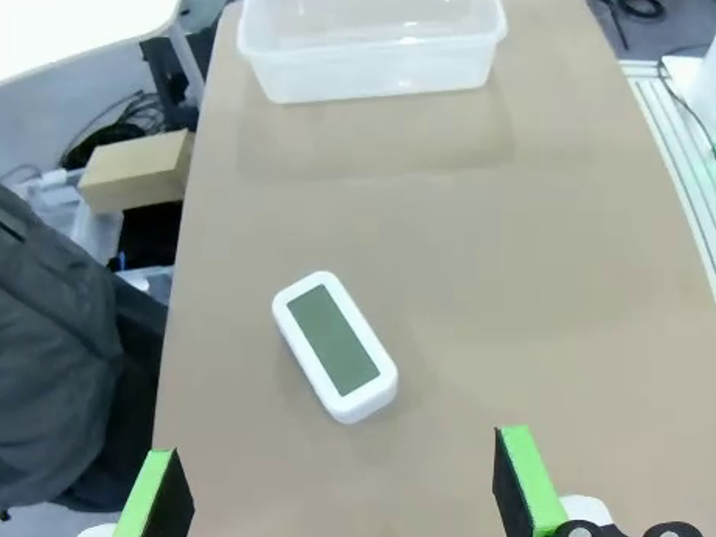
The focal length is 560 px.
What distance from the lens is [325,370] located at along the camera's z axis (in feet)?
1.61

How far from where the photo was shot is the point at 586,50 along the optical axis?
2.429 feet

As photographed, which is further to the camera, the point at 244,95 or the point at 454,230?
the point at 244,95

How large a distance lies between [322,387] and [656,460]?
0.32 m

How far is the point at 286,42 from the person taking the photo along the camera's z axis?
78.2 centimetres

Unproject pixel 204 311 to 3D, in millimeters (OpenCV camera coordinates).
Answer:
(-163, 45, 582)

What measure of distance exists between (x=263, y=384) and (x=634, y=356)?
370mm

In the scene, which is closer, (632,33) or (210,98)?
(210,98)

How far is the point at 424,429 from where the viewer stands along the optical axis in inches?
19.69

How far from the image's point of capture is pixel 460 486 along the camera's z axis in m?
0.47

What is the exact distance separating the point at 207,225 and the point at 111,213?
1.27 meters

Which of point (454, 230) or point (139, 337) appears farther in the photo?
point (139, 337)

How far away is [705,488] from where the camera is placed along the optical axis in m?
0.44

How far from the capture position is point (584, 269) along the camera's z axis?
1.863 ft

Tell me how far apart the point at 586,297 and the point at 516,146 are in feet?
0.69

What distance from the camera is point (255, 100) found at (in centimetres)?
73.7

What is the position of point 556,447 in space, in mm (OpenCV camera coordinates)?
(183, 162, 478)
